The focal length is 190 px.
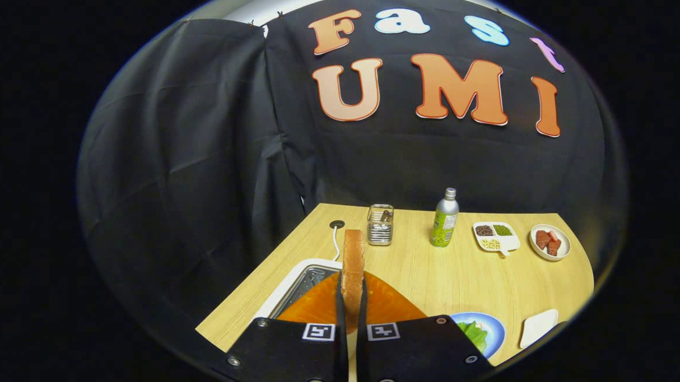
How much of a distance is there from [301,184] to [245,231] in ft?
1.392

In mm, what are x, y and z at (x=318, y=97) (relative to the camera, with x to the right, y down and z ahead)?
(-110, -504, 799)

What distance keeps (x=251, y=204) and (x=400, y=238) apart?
680 mm

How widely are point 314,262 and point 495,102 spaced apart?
811mm

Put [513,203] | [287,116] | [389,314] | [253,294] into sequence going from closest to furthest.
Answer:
[389,314] → [253,294] → [513,203] → [287,116]

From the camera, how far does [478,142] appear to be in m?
0.564

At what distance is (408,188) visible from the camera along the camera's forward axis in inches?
31.57

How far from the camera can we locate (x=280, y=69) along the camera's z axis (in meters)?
0.776

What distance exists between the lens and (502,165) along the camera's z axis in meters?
0.547

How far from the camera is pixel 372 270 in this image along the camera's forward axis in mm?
454

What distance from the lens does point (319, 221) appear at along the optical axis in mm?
710

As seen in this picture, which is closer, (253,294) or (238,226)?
(253,294)

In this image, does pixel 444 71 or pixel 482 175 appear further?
pixel 482 175

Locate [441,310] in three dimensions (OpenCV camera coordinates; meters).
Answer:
(0.217, 0.299, 0.291)

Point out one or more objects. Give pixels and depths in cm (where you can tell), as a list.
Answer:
- leafy greens (474,334)
- clear holder (380,225)
- green bottle (445,218): 45.1 cm
- toaster (291,287): 24.6 cm
- wooden table (440,275): 39.3 cm
- divided dish (496,237): 44.3 cm

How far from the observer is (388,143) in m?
0.755

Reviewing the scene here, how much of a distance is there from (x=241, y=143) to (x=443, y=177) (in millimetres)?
895

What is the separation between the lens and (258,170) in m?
0.863
